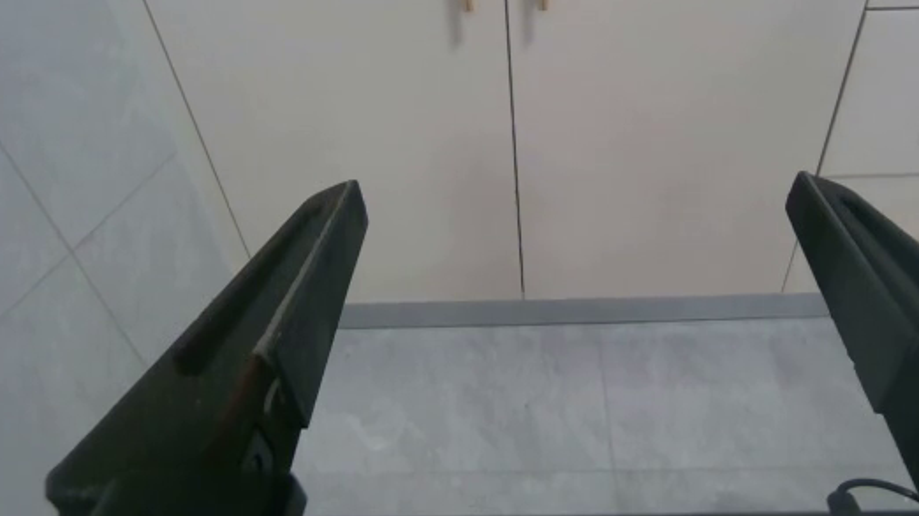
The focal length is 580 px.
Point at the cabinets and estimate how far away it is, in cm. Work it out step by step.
Position in the image: (682, 108)
Endpoints: (514, 97), (837, 97)
Span in the image = 837 - 514 = 323 px
True span ≈ 40.2 cm
Distance = focal length · true span / span in the image = 580 · 40.2 / 323 = 72.2 cm
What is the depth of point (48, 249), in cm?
55.5
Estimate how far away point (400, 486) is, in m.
0.81
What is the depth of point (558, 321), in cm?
101.9
